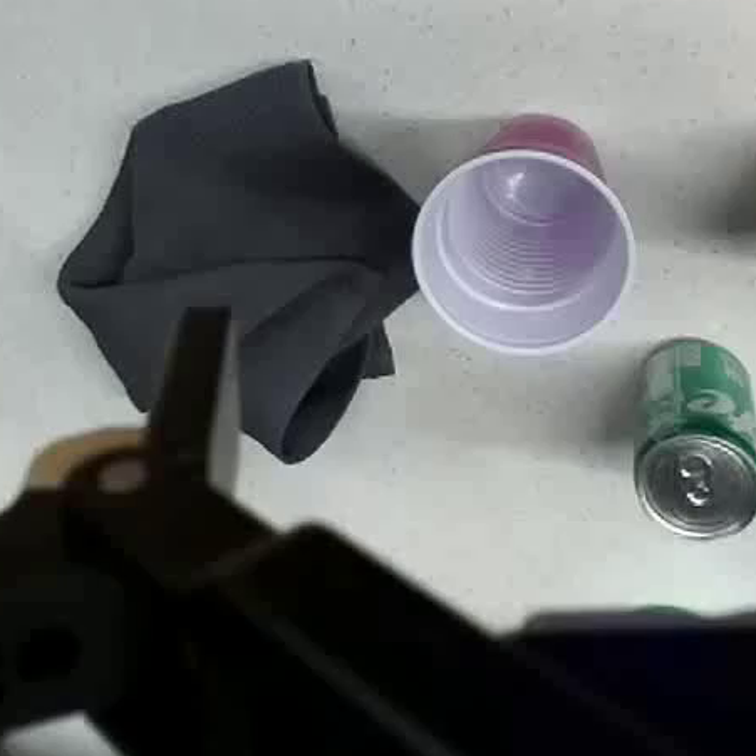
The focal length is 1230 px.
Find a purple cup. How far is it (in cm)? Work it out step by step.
Pixel: (522, 223)
Edges: (461, 166), (599, 324)
Apparent size = sqrt((599 - 461)^2 + (324 - 166)^2) = 210 px
Physical size ≈ 9.4 cm
Depth = focal length * physical size / apparent size = 1230 * 9.4 / 210 = 55.1 cm
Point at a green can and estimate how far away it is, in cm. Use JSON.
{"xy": [701, 466], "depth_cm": 54.0}
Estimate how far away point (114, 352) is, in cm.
65.4
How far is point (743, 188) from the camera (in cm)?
60.6
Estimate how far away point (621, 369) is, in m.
0.648
